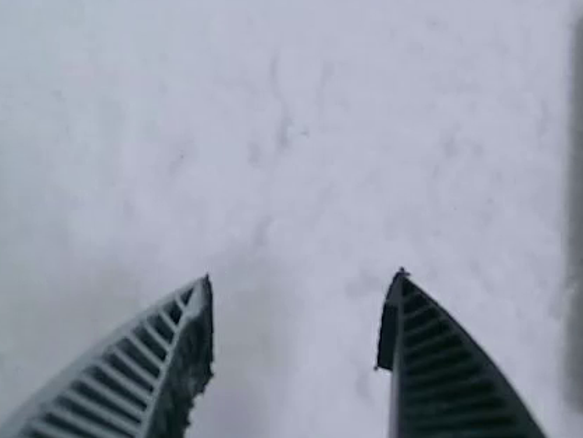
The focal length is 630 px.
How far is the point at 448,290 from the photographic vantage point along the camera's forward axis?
0.529 feet

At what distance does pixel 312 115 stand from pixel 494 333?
0.071m

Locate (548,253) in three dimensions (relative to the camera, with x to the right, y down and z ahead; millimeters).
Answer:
(63, 8, 165)

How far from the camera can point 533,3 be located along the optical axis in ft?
0.601

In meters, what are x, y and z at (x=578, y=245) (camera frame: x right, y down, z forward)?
(0.069, 0.006, 0.162)

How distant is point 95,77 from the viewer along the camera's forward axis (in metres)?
0.178

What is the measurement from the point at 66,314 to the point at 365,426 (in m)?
0.078

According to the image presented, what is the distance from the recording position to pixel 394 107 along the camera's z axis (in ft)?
0.575

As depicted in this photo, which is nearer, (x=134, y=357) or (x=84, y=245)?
(x=134, y=357)

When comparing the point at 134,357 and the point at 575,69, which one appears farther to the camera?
the point at 575,69

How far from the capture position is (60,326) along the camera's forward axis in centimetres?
15.8

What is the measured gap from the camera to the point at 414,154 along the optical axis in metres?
0.172

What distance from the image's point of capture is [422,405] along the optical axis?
3.99 inches

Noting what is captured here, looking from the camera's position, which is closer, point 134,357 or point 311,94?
point 134,357

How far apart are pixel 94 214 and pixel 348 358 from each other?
0.247ft

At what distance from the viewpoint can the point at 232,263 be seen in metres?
0.163

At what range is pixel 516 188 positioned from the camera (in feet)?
0.554

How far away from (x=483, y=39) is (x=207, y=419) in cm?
12.4

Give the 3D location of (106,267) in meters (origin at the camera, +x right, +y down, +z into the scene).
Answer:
(-0.048, 0.013, 0.163)

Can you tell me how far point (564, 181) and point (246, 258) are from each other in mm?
82
